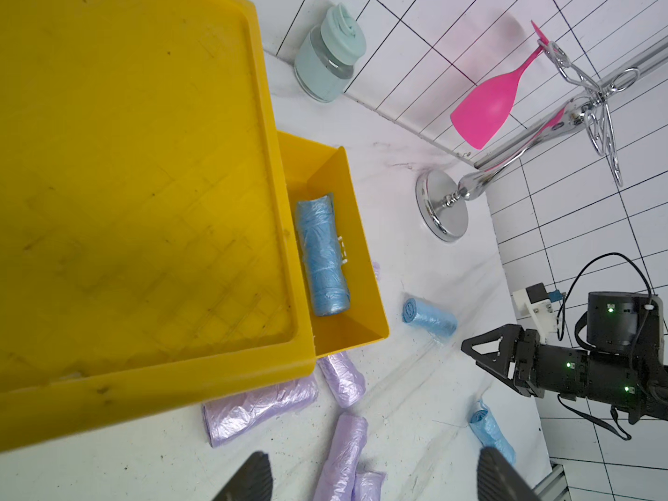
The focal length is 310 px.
the blue roll at (315,219) side relative to gripper (left/right): Left
the blue roll at (315,219) distance along gripper axis: 24 cm
